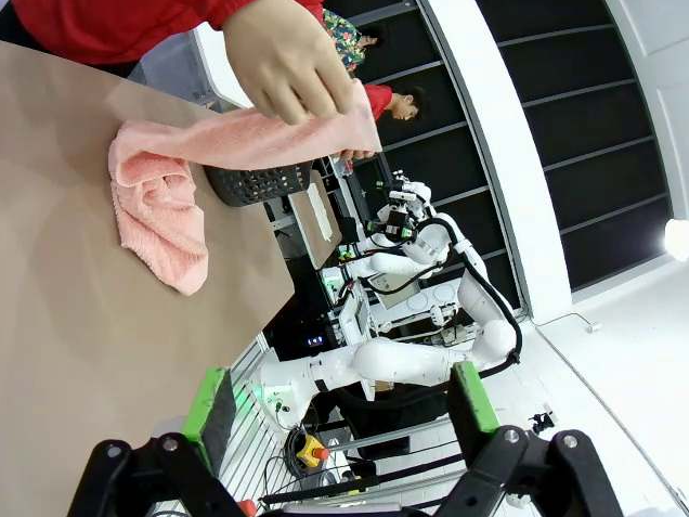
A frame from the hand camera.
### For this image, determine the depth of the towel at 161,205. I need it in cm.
57.3

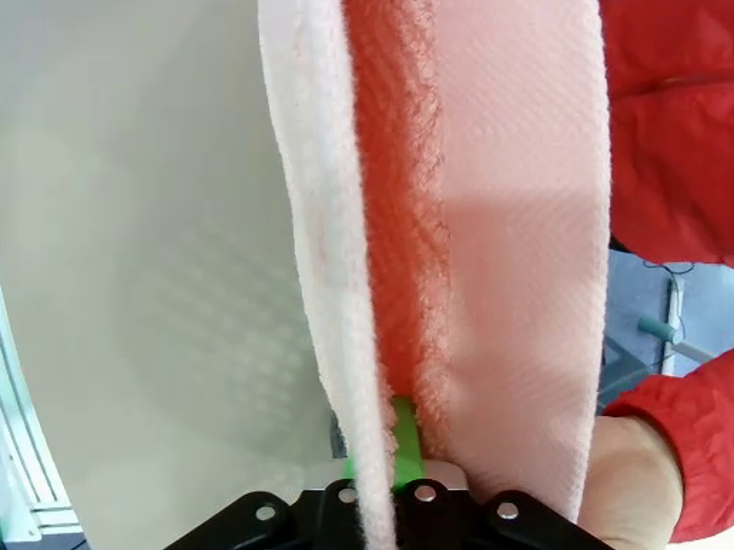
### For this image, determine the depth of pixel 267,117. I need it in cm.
43.9

